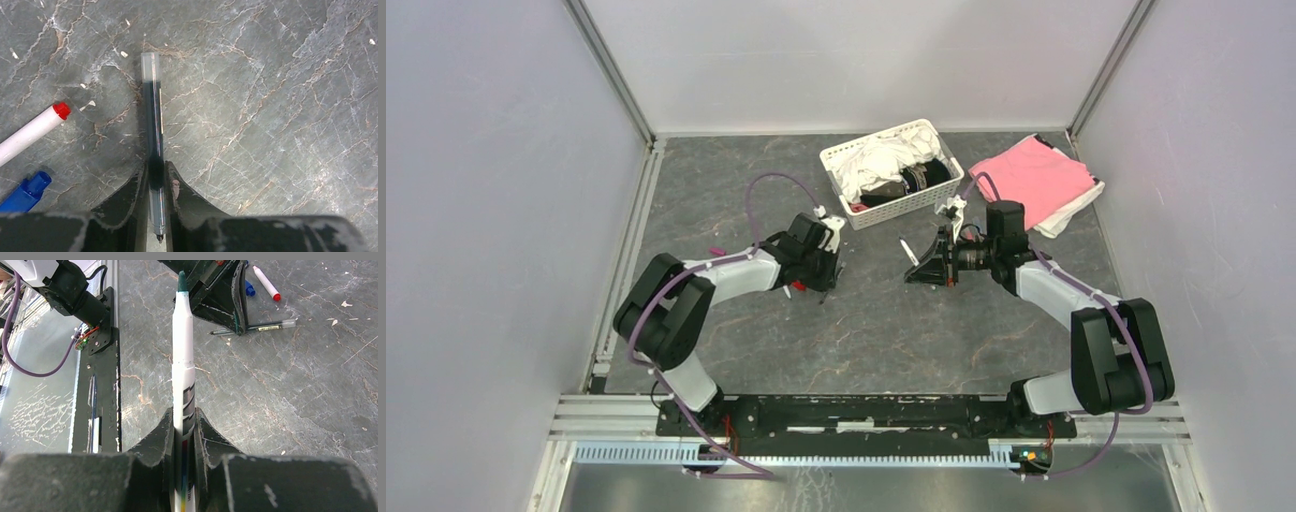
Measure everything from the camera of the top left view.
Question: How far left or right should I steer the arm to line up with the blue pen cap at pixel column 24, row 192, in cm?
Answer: Roughly 6.9 cm to the left.

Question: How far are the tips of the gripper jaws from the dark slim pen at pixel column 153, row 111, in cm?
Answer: About 3.5 cm straight-line.

